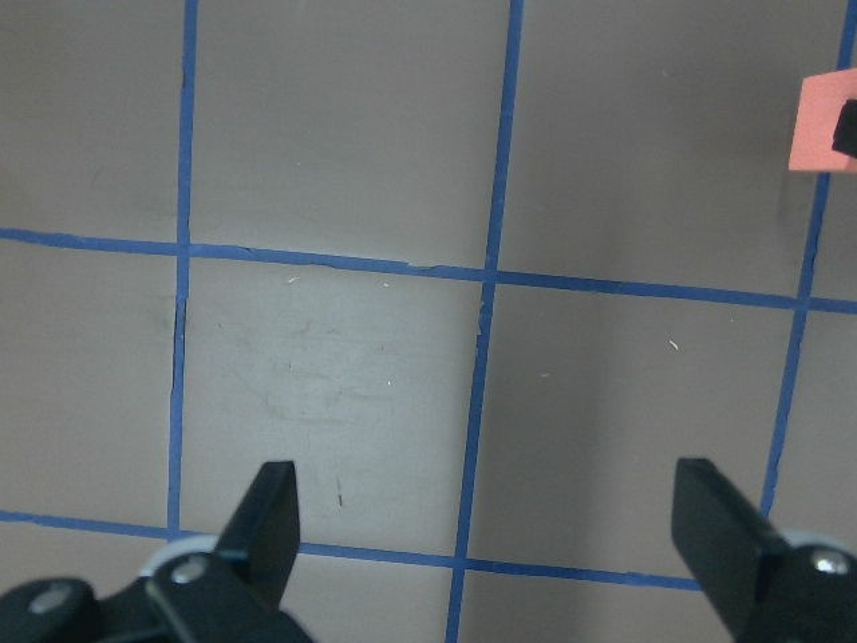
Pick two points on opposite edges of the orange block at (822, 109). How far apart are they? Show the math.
Actual span ≈ 6.1 cm
Opposite edges: (822, 75), (822, 170)
Span in the image = 170 - 75 = 95 px
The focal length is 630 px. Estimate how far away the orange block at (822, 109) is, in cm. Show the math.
Depth = focal length · actual span / span in the image = 630 · 6.1 / 95 = 40.5 cm
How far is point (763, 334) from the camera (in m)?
0.483
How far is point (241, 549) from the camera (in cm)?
10.9
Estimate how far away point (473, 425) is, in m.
0.500
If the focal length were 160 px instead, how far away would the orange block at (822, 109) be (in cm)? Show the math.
Depth = focal length · actual span / span in the image = 160 · 6.1 / 95 = 10.3 cm
